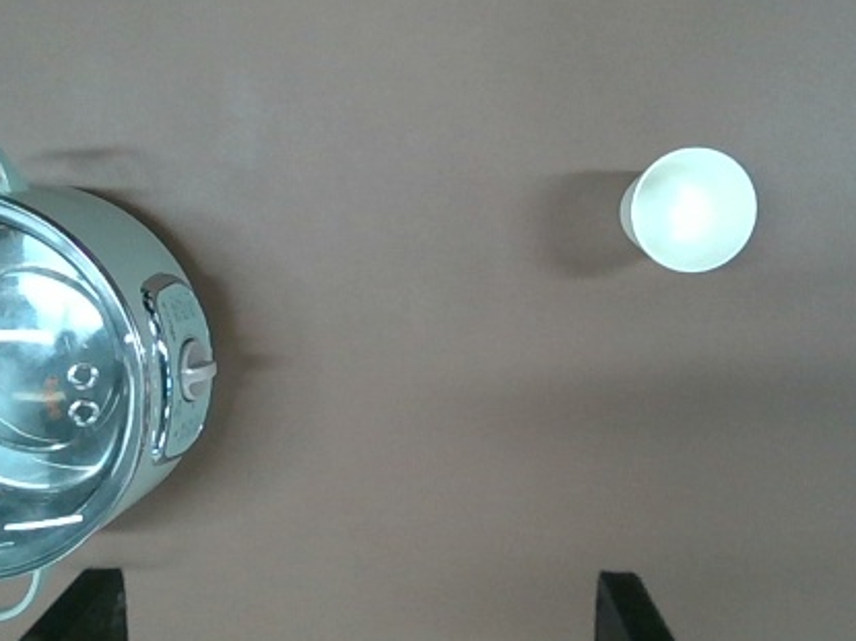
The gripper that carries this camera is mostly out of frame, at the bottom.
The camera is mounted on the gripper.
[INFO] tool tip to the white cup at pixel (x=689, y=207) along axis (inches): 13.5
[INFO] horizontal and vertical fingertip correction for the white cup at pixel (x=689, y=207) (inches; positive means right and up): [7.2, 3.9]
